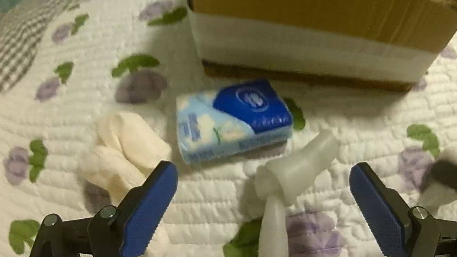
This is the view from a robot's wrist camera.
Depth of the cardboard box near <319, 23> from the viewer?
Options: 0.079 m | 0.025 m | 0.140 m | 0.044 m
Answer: 0.140 m
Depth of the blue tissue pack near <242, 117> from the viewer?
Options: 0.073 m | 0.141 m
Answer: 0.141 m
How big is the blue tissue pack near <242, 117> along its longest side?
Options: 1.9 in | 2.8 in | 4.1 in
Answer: 2.8 in
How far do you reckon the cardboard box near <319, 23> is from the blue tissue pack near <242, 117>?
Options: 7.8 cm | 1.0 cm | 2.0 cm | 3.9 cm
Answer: 7.8 cm
